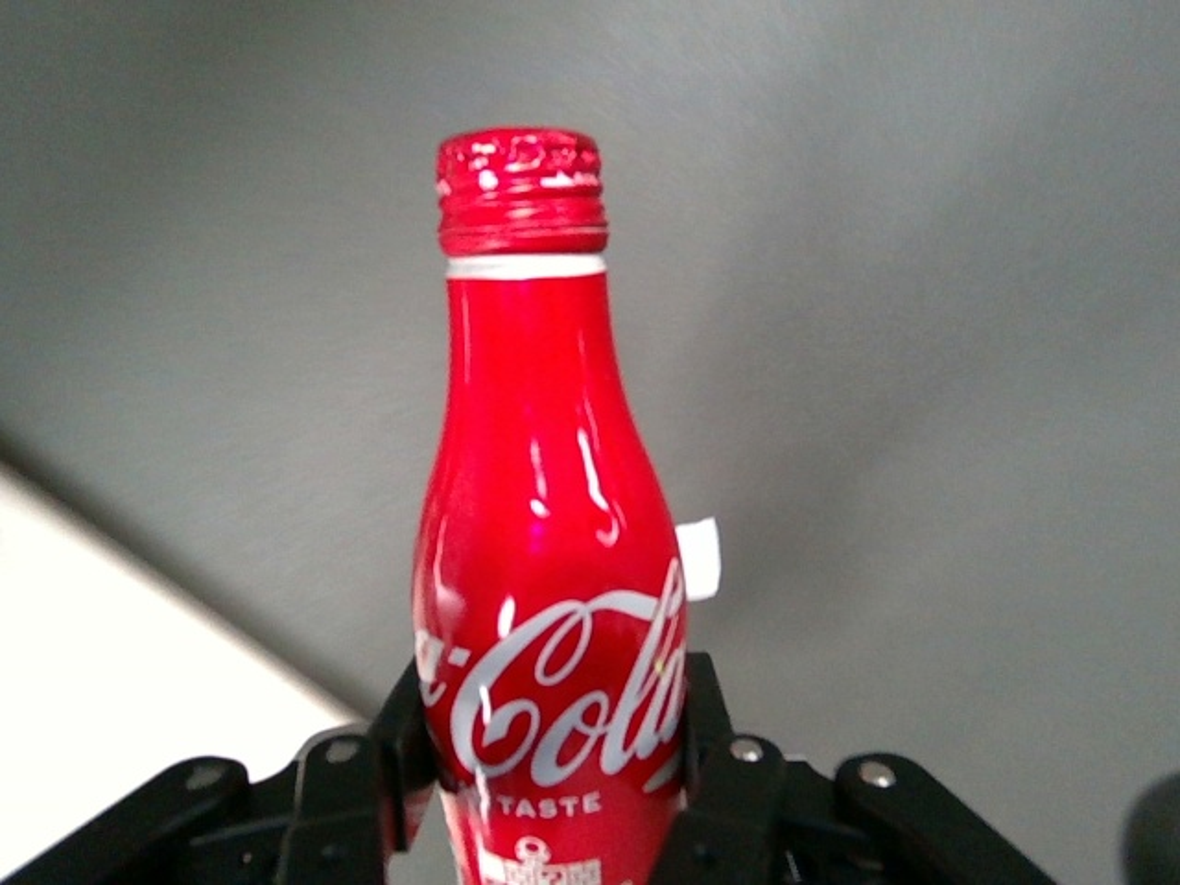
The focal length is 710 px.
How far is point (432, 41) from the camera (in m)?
0.24
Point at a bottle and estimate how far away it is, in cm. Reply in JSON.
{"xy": [550, 607], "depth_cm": 11.1}
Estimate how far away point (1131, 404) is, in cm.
26.1
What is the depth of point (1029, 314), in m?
0.26
